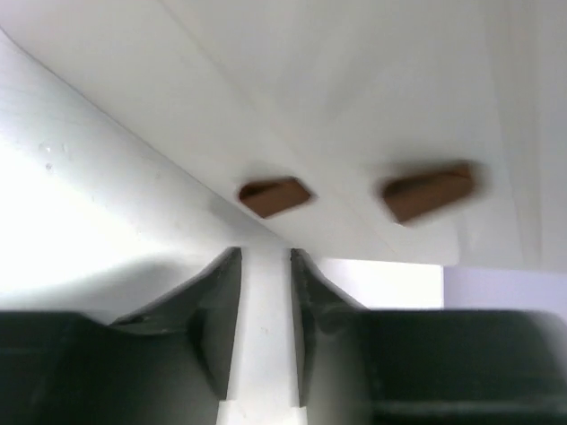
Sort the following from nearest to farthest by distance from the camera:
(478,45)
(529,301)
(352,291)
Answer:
(478,45)
(352,291)
(529,301)

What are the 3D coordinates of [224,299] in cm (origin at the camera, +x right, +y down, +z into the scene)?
(-1.5, 2.2, 8.9)

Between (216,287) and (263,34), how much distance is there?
2.75 inches

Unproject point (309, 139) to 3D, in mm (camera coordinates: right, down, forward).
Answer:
(10, -27, 133)

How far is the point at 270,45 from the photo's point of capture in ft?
0.317

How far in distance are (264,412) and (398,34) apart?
24.0cm

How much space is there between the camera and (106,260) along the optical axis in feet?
0.506

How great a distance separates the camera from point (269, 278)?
9.65 inches

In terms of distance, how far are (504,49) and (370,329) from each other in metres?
0.080

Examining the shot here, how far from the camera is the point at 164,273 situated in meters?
0.178

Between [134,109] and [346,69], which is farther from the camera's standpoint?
[134,109]

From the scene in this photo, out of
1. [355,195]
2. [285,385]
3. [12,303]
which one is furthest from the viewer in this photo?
[285,385]

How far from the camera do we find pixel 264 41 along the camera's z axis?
3.78 inches

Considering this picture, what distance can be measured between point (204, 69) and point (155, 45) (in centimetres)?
1.6

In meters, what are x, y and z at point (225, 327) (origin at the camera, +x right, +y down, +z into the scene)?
(-0.014, 0.027, 0.083)

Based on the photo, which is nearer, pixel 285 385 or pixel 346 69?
pixel 346 69

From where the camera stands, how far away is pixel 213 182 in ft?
0.635

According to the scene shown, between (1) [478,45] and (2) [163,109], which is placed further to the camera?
(2) [163,109]

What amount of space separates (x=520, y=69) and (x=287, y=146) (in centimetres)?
7.9

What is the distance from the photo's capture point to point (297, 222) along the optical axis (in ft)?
0.717

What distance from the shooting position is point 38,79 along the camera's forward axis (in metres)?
0.134

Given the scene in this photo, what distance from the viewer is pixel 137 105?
0.142m

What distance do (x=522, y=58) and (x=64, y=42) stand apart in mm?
138
